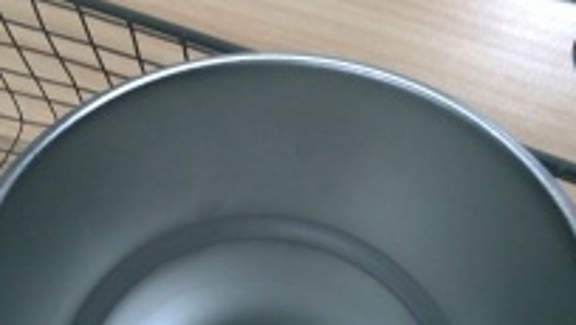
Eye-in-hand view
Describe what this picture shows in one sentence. A close view of a round, dark grey bowl-like object with a shiny rim, with black wire mesh and a light wood-grain surface behind it.
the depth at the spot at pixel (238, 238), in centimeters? The camera is 10.7 cm from the spot at pixel (238, 238).
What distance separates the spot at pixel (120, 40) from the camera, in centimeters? I'd estimate 23.2 cm.
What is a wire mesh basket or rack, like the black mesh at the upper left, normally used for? It is normally used for holding or storing things.
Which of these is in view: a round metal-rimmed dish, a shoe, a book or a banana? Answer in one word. Dish
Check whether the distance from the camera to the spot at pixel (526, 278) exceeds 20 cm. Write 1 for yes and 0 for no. 0
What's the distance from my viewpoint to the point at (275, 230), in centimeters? 10.6 cm from the camera.
